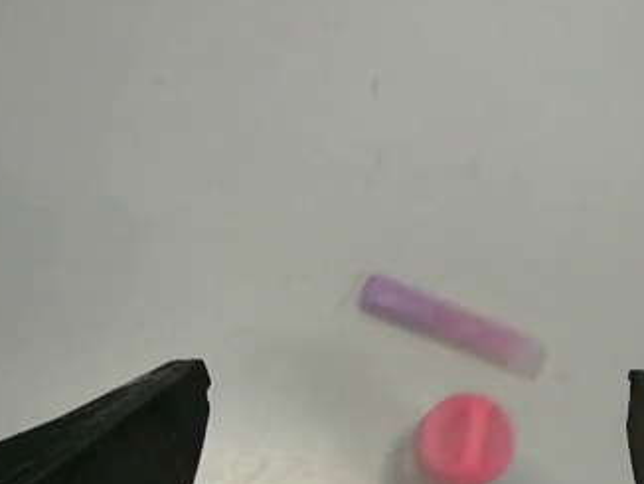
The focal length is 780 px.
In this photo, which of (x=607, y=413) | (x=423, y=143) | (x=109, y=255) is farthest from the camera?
(x=423, y=143)

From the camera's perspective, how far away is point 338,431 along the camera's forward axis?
0.45 metres

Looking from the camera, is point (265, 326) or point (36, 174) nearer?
point (265, 326)

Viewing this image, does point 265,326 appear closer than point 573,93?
Yes

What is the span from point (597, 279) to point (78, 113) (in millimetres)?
350

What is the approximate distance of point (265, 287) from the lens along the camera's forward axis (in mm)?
481

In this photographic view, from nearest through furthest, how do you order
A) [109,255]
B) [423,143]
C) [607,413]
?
1. [607,413]
2. [109,255]
3. [423,143]

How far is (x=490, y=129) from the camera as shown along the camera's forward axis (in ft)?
1.75

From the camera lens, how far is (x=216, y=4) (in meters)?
0.56

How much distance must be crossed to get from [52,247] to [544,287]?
0.30 m

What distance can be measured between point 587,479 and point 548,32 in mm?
325

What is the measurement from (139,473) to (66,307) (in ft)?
1.22

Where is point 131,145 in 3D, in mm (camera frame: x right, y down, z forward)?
(-117, -60, 517)

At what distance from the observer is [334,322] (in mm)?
473

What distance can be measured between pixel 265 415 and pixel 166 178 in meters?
0.16

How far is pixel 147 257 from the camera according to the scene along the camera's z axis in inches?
19.17

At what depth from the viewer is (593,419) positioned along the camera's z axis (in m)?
0.45

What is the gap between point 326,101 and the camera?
1.759 ft

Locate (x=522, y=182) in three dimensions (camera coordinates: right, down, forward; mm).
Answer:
(136, -40, 516)

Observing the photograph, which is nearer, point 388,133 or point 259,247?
point 259,247

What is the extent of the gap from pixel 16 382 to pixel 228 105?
213 mm

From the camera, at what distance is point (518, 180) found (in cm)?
51.7

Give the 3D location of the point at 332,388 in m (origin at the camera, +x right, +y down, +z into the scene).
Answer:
(0.007, 0.086, 0.457)
